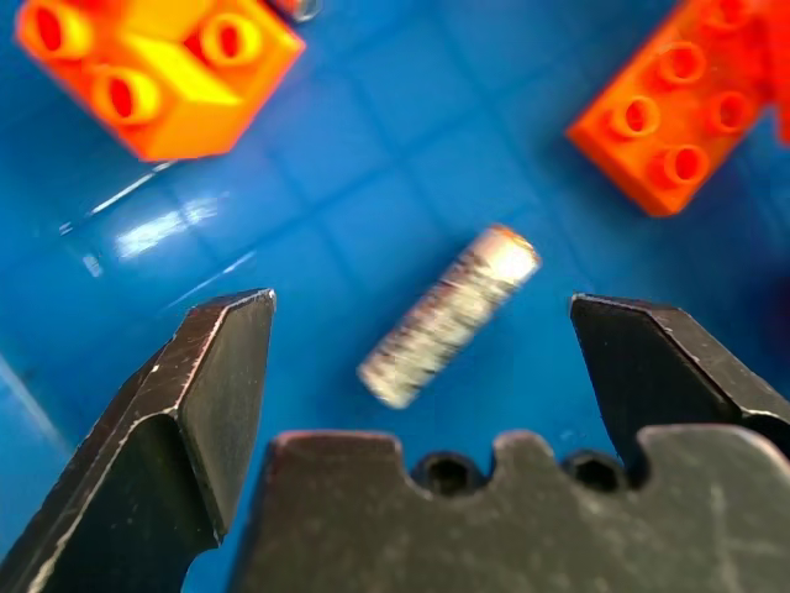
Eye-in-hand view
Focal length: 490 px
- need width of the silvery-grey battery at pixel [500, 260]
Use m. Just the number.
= 0.015
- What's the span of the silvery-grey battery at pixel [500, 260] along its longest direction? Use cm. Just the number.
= 5.0
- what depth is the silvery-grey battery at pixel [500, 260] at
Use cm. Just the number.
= 11.1
